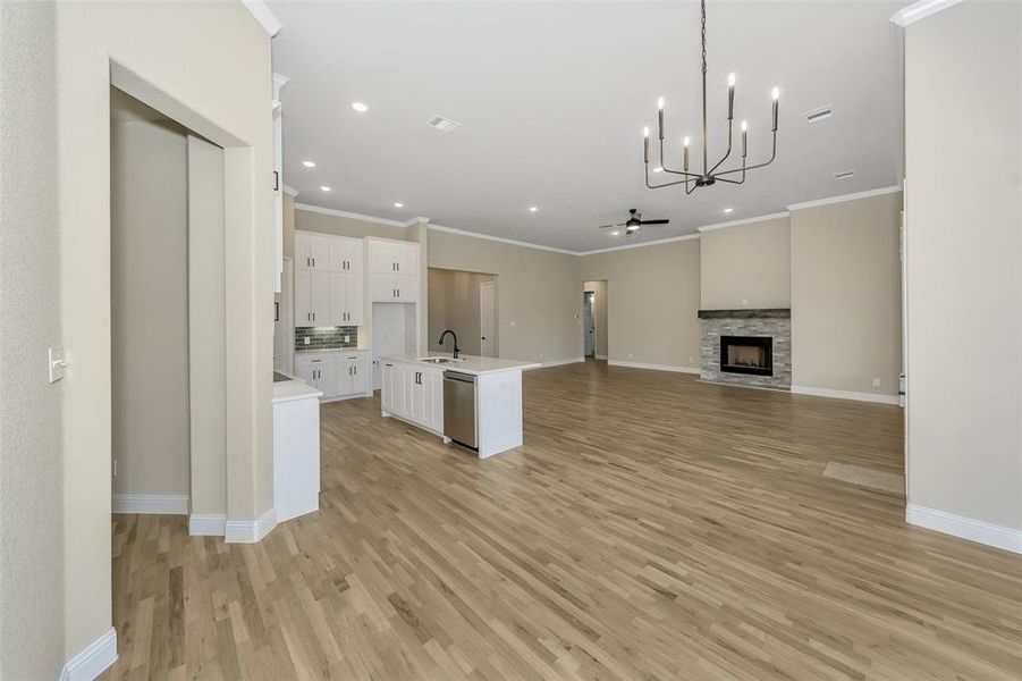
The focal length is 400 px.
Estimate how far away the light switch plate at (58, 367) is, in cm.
136.5
